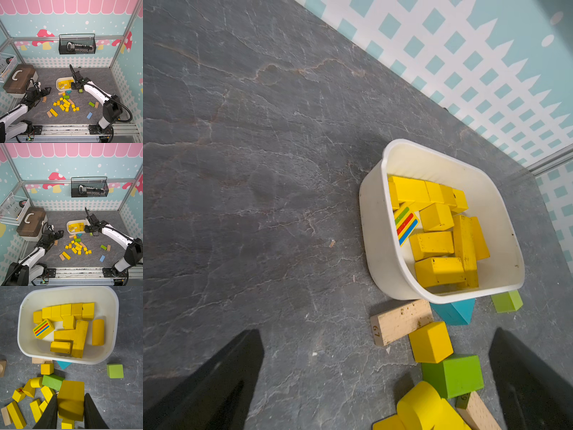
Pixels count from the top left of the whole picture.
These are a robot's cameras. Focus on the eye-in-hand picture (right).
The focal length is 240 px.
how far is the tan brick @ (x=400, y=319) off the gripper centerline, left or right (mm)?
Right: 26 mm.
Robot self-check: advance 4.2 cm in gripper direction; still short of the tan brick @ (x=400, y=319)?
Yes.
